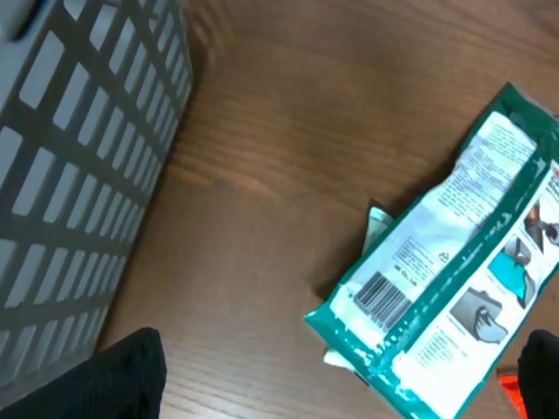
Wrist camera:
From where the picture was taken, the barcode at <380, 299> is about 33.8 cm away.
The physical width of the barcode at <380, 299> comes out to 3.6 cm.
